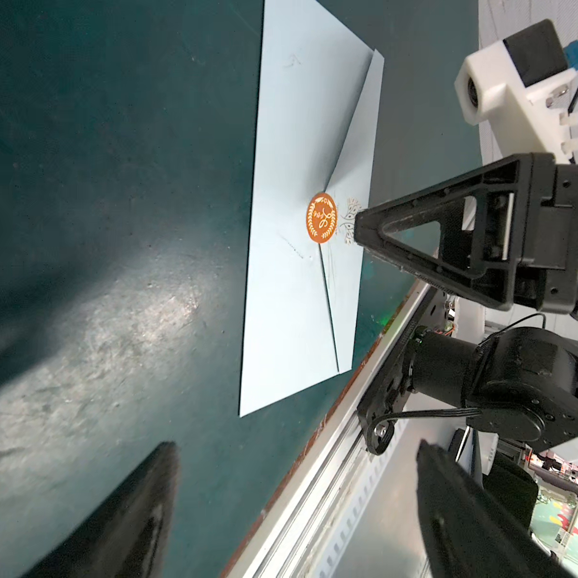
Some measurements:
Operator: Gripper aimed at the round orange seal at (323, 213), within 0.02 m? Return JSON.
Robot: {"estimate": false}
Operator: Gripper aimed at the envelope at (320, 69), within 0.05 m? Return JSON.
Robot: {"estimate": false}
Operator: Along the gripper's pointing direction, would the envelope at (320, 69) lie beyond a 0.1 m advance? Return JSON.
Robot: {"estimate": true}
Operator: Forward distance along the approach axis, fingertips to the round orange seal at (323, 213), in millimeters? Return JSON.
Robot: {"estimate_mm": 147}
